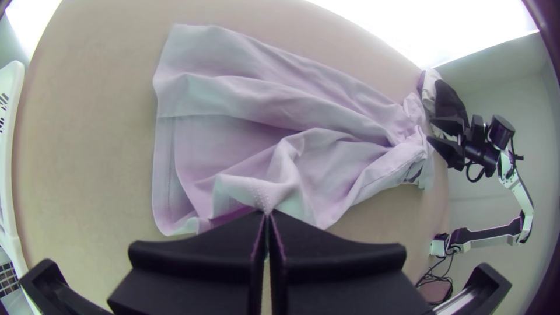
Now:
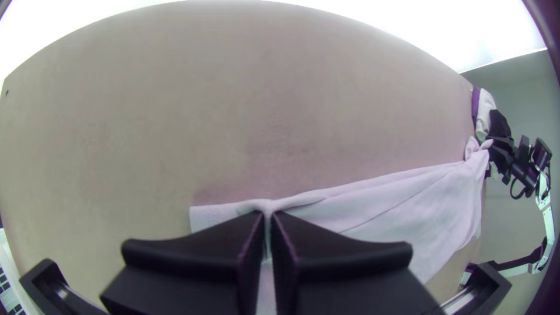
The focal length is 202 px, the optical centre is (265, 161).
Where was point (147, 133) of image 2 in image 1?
[158, 11]
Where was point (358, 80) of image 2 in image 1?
[275, 13]
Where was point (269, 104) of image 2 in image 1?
[217, 11]
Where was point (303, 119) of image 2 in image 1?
[234, 19]
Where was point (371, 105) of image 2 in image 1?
[283, 25]
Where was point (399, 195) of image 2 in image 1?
[303, 68]
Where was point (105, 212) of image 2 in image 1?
[121, 37]
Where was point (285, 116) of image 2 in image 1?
[224, 16]
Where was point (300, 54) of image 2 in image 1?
out of view
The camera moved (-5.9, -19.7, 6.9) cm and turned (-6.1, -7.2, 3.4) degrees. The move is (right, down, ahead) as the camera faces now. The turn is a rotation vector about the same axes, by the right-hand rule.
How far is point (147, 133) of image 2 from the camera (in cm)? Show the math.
Match in image 1: (158, 11)
Lens distortion: too large to triangulate
Depth by eye: about 11.4 cm
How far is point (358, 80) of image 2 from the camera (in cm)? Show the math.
Match in image 1: (275, 13)
Lens distortion: too large to triangulate
Depth by eye: about 17.2 cm
